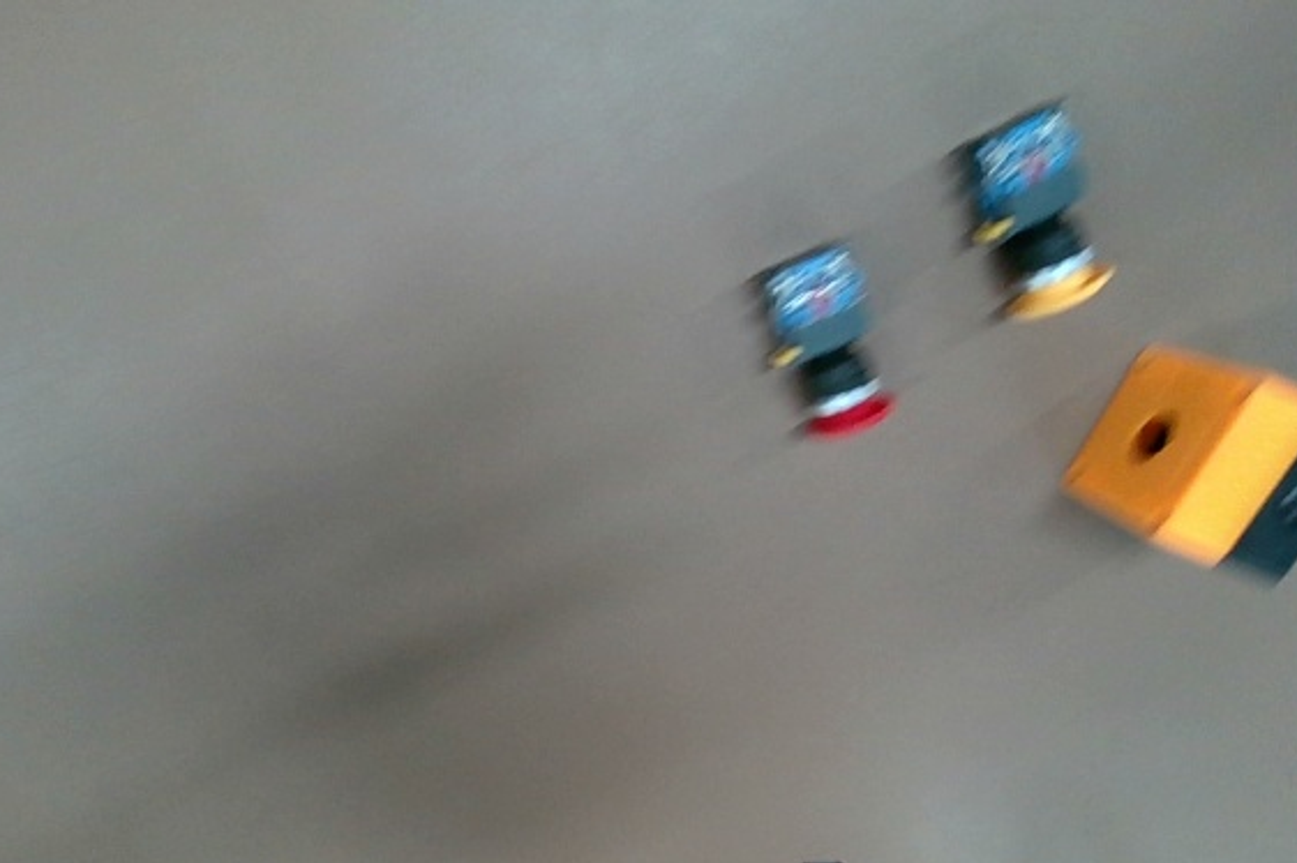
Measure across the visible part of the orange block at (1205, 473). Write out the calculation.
Physical size ≈ 7.7 cm
Endpoints: (1174, 552), (1248, 368)
Size in pixels = √((1248 − 1174)² + (552 − 368)²) = 198 px
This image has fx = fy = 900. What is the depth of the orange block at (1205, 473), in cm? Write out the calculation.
Distance from the camera = focal length × physical size / size in pixels = 900 × 7.7 / 198 = 35.0 cm
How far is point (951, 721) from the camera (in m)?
0.485
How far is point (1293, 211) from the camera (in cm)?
39.0
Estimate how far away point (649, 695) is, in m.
0.467
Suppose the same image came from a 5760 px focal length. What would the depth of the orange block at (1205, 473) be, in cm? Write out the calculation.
Distance from the camera = focal length × physical size / size in pixels = 5760 × 7.7 / 198 = 224.0 cm
